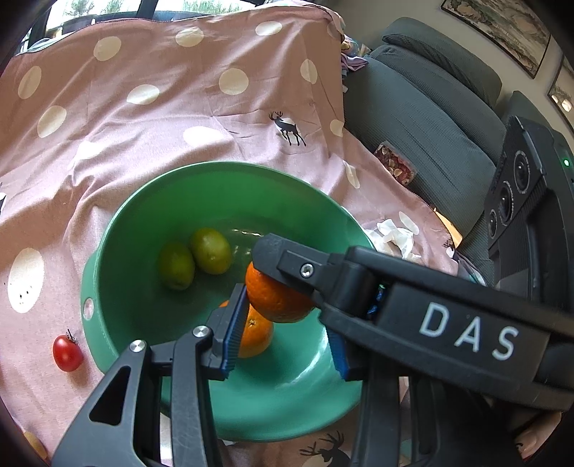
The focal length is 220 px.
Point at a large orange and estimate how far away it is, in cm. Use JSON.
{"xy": [278, 302], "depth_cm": 9.8}
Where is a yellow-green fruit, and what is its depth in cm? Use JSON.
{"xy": [210, 247], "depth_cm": 17.3}
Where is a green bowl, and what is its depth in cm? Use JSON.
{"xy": [283, 393], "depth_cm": 13.5}
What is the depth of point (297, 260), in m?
0.08
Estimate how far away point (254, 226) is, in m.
0.22
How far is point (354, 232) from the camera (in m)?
0.19
